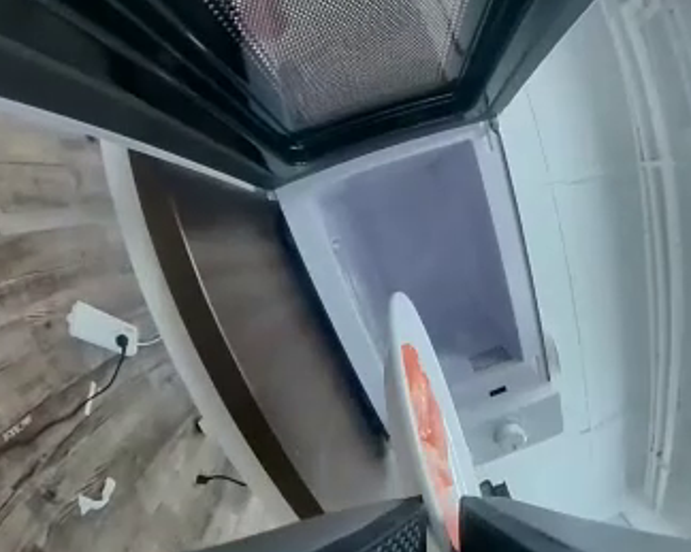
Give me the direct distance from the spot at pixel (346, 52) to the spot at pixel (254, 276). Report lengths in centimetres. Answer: 17.7 centimetres
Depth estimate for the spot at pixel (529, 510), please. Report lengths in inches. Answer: 2.7 inches
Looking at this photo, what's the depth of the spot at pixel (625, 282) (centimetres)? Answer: 207.5 centimetres
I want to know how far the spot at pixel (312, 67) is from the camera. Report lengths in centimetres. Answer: 17.2 centimetres
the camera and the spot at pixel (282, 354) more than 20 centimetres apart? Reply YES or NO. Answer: YES
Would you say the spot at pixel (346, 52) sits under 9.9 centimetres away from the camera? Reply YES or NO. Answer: NO
